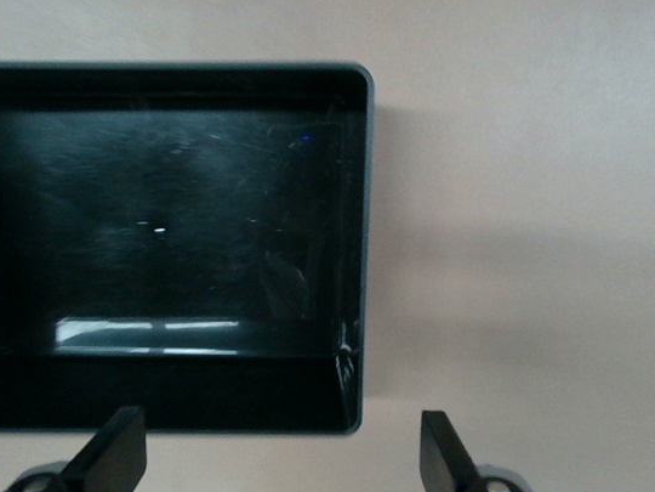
Looking at this photo, what's the depth of point (x=457, y=238)? [cm] 38.6 centimeters.
So how far away from us is point (x=120, y=160) in this picture? [cm] 36.8 centimeters.
Find the distance between point (x=119, y=156) and the camera. [cm] 36.7 centimeters.
How far does point (x=94, y=5) lie from the point of view of this shot? [cm] 34.3 centimeters.
If I'm looking through this camera, how far away is point (x=414, y=226)? [cm] 38.3 centimeters.
How far away from the viewer does point (x=438, y=265) sit? [cm] 39.1 centimeters.
how far between point (x=120, y=160) and point (x=94, y=5)
[cm] 11.4 centimeters.
